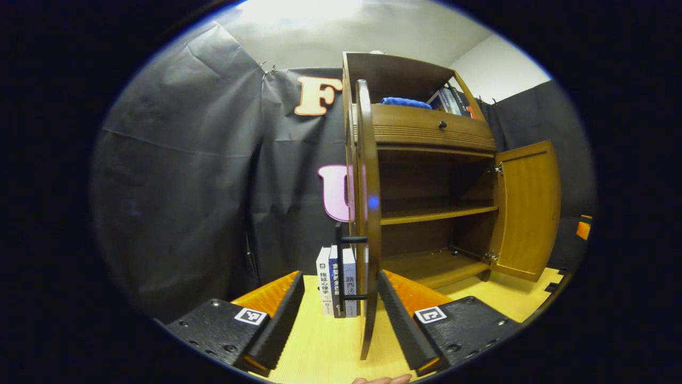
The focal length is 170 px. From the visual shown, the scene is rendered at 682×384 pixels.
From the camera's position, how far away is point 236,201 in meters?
0.492

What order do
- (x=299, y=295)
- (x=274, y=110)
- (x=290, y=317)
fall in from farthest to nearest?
(x=274, y=110) → (x=299, y=295) → (x=290, y=317)

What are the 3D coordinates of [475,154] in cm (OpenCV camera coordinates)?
(45.1, -15.1, 42.4)

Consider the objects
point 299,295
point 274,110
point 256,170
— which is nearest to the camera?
point 299,295

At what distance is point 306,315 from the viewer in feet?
1.383

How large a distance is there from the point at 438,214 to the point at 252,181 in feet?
2.199

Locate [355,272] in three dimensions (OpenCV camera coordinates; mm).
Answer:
(37, 228, 398)

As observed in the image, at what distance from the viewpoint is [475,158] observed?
469mm

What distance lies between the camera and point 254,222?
1.975 ft

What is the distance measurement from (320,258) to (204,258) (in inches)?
13.41

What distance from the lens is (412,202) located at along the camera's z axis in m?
0.739

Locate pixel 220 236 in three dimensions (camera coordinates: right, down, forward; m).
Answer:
(-0.363, 0.143, 0.406)

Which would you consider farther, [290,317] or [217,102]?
[217,102]

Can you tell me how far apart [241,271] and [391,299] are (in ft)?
2.117

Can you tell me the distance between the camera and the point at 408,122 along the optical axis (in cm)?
42.0

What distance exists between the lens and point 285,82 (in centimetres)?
72.9

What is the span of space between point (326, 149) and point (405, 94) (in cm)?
57.9

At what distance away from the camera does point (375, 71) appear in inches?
23.28

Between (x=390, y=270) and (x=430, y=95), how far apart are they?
1060mm

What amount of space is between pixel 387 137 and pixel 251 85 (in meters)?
0.714

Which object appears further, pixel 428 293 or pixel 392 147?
pixel 392 147

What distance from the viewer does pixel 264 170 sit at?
649 millimetres

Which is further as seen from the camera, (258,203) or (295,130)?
(295,130)
